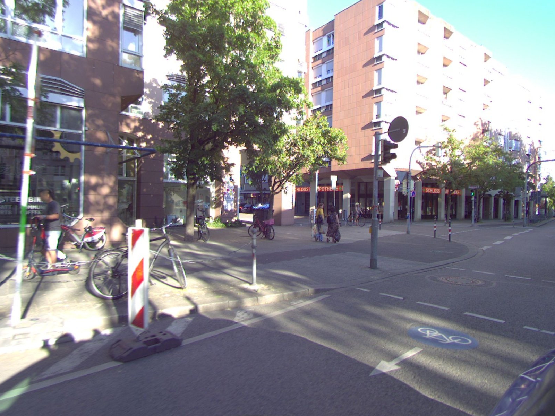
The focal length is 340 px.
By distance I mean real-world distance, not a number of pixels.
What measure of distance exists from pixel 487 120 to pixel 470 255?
39.1 m

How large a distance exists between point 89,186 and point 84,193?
0.85 ft

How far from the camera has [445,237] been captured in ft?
55.9

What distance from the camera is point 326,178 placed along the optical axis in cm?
4529

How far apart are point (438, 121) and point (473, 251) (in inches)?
1084

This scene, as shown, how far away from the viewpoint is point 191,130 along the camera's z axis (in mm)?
12013

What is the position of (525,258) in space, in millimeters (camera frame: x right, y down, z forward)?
(7418, 1448, 10903)

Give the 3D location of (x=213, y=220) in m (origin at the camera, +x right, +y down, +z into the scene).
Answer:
(-4.10, 0.77, 21.82)

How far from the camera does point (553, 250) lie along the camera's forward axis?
1286 cm

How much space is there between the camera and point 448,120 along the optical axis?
129 feet

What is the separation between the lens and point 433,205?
144ft

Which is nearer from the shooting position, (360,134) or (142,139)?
(142,139)

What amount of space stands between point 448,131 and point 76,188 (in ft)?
121

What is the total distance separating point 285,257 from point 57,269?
5800mm

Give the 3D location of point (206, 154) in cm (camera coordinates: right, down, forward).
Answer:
(-285, -207, 1364)

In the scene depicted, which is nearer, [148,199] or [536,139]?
[148,199]

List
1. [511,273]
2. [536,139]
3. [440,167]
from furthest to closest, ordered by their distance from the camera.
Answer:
[536,139] → [440,167] → [511,273]

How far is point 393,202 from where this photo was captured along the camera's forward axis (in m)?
33.2

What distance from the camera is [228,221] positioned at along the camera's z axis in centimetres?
2151

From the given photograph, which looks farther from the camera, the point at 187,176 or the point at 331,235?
the point at 331,235

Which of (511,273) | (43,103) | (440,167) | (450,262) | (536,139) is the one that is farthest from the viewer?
(536,139)

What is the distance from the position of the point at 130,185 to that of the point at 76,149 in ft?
31.5

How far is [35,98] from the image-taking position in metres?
3.78
